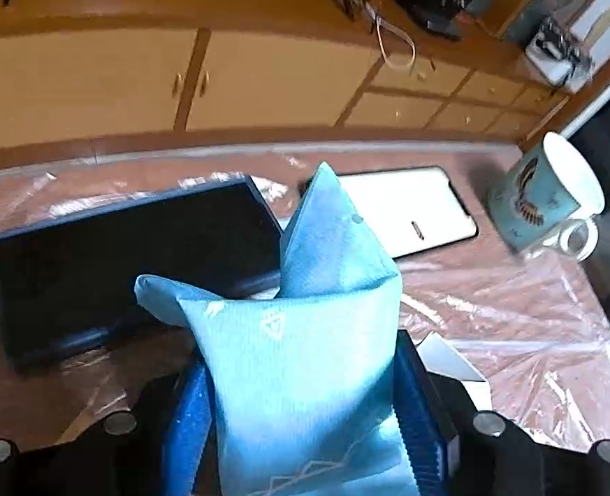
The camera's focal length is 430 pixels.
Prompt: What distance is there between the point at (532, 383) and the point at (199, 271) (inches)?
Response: 10.0 inches

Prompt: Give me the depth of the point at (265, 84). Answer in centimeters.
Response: 116.9 centimeters

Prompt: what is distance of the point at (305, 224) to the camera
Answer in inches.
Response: 4.6 inches

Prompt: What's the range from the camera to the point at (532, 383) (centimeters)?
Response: 28.4 centimeters

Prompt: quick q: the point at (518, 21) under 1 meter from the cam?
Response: no

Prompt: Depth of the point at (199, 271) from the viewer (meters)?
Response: 0.205 meters

